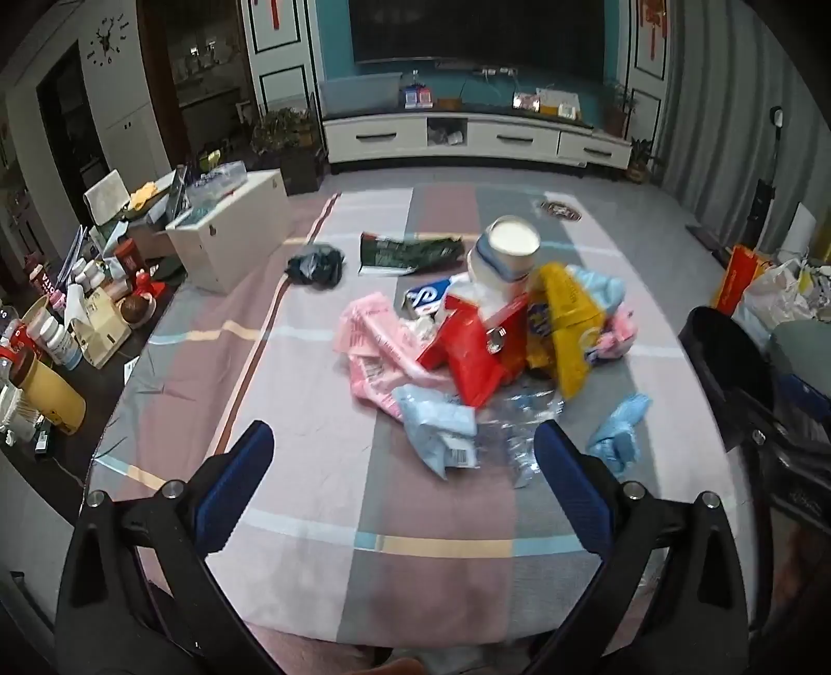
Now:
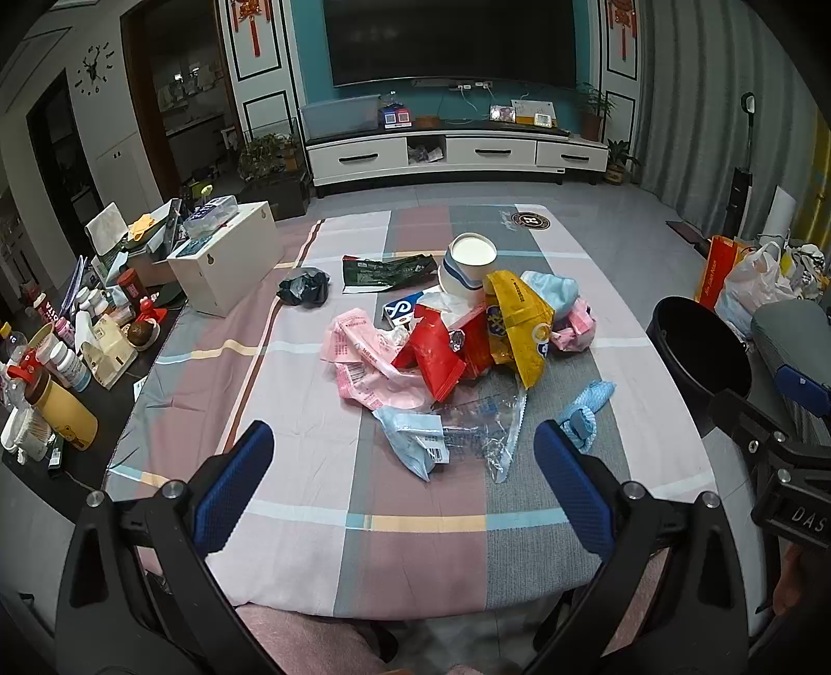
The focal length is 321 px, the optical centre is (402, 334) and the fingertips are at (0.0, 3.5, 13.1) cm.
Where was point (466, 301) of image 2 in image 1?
[501, 294]
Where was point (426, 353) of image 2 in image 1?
[461, 355]
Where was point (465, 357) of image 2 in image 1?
[501, 360]
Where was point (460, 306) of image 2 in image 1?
[495, 300]
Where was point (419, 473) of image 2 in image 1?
[442, 490]
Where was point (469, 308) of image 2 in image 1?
[504, 302]
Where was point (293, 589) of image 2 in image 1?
[295, 611]
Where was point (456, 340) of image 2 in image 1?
[495, 340]
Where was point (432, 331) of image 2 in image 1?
[469, 329]
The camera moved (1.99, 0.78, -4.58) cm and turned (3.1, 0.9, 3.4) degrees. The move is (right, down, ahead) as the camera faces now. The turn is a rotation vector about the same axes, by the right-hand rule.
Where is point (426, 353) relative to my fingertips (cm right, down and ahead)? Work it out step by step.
Match in image 1: (461, 355)
Lens distortion: small
Without the rotation = (461, 355) rotated by (-3.1, -0.9, -3.4) degrees = (458, 369)
Parallax in x = 458 - 426 = 32 px
Pixels from centre = 458 - 402 = 56 px
Depth = (focal length × move right - pixels from centre × move ahead) / parallax = (321 × 1.99 - 56 × (-4.58)) / 32 = (638.79 - (-256.48)) / 32 = 895.27 / 32 = 28.0 cm
Right of the camera = (x - centre x) × depth / focal length = (426 - 402) × 28.0 / 321 = 2.1 cm
Down from the camera = (y - centre y) × depth / focal length = (353 - 334) × 28.0 / 321 = 1.7 cm
Offset = (right, down, depth) - fingertips = (2.1, 1.7, 28.0) - (0.0, 3.5, 13.1) = (2.1, -1.8, 14.9) cm
Between the fingers? no
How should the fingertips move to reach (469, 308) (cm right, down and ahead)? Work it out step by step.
Match in image 1: (504, 302)
Lens distortion: too large to triangulate
Estimated depth ≈ 35.3 cm
Right of the camera = (x - centre x) × depth / focal length = (469 - 402) × 35.3 / 321 = 7.4 cm
Down from the camera = (y - centre y) × depth / focal length = (308 - 334) × 35.3 / 321 = -2.9 cm
Offset = (right, down, depth) - fingertips = (7.4, -2.9, 35.3) - (0.0, 3.5, 13.1) = (7.4, -6.4, 22.2) cm
Between the fingers? no
